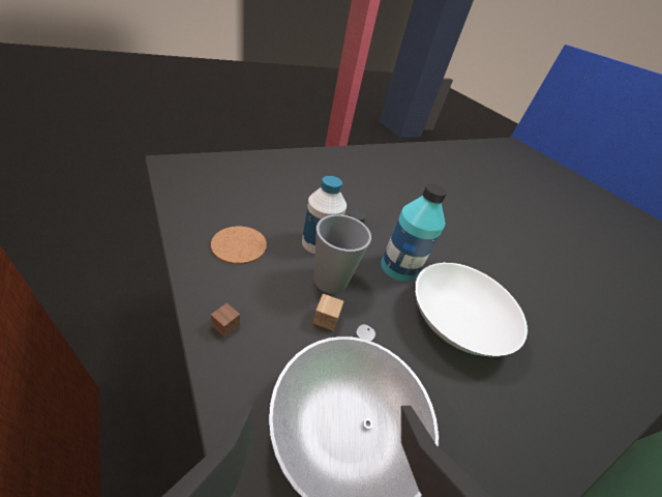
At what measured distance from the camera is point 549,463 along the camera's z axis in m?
0.353

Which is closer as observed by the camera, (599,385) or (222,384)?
(222,384)

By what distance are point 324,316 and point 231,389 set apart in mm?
137

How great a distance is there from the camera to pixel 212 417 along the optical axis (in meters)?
0.325

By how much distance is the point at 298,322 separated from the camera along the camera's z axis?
0.426 m

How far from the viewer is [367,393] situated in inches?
14.48

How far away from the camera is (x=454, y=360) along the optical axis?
0.428m

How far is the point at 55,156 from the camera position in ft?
6.540

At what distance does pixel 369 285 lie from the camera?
1.643ft

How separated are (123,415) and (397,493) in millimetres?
1118

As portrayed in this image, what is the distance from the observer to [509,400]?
401 mm

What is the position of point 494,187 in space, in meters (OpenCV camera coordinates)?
(0.436, -0.161, 0.844)

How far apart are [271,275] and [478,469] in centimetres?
34.2

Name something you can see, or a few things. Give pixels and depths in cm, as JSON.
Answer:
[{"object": "key", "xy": [365, 332], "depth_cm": 43.1}, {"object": "cube", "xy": [328, 312], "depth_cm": 41.1}, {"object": "block", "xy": [226, 320], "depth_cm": 38.1}, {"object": "cup", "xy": [334, 259], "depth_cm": 41.5}, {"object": "bowl", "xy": [335, 415], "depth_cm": 34.4}, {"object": "nut", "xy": [367, 420], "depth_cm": 34.3}]

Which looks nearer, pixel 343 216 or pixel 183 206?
pixel 343 216

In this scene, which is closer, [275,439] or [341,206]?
[275,439]

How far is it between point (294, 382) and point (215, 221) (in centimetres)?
31.9

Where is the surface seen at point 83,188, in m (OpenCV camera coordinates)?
(-1.423, -0.342, 1.824)
